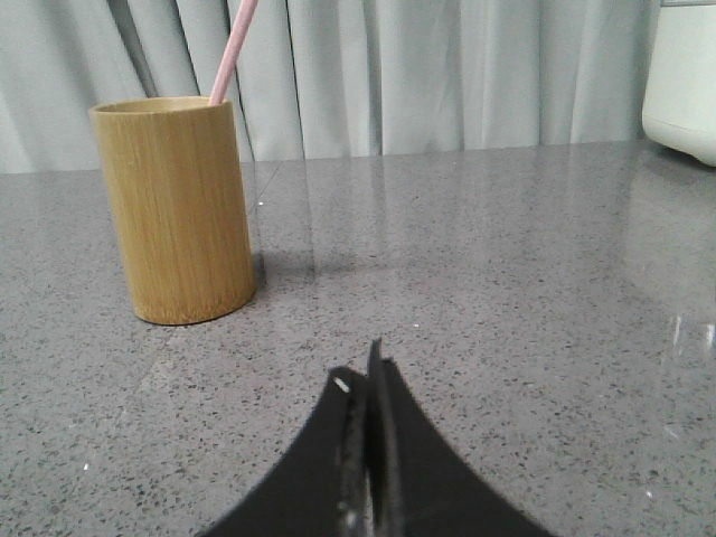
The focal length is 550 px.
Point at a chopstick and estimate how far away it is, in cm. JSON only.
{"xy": [234, 50], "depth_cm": 31.2}
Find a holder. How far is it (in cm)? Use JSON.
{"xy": [178, 207], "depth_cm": 31.7}
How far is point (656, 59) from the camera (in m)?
0.639
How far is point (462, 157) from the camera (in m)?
0.717
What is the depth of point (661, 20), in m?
0.626
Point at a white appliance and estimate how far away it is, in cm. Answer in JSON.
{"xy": [682, 74], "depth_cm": 59.0}
